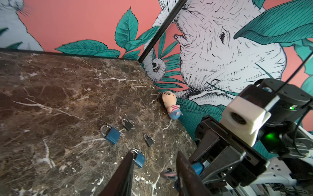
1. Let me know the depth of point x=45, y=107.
In this image, the depth of point x=45, y=107 is roughly 32.0 centimeters.
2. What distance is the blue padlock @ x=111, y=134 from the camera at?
The range from the camera to the blue padlock @ x=111, y=134 is 38.3 centimeters.
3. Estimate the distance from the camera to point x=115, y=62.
The distance from the camera to point x=115, y=62 comes out to 65.0 centimeters.
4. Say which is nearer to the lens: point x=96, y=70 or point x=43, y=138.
Out of point x=96, y=70 and point x=43, y=138, closest to the camera is point x=43, y=138.
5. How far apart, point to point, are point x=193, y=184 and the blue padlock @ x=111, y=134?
A string stretched from point x=193, y=184 to the blue padlock @ x=111, y=134 would measure 37.3 centimeters.
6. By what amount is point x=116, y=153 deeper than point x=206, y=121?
Seen from the camera, point x=116, y=153 lies further off than point x=206, y=121 by about 17.7 centimeters.
